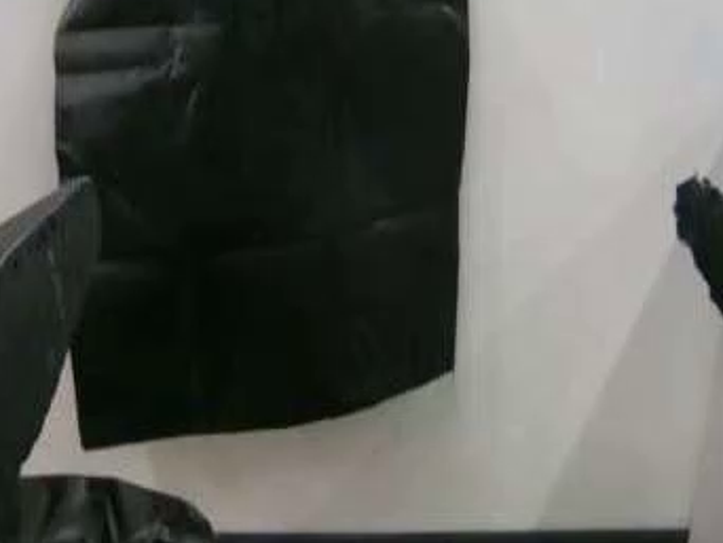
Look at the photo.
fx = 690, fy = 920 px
From the lens, the spot at pixel 576,119 is about forty-six centimetres away.
From the lens, the spot at pixel 117,303 is about forty-eight centimetres away.
From the lens, the spot at pixel 246,286 is about forty-nine centimetres away.
From the lens, the spot at pixel 5,193 is about fifty centimetres away.
From the lens, the spot at pixel 445,64 is about forty-five centimetres away.
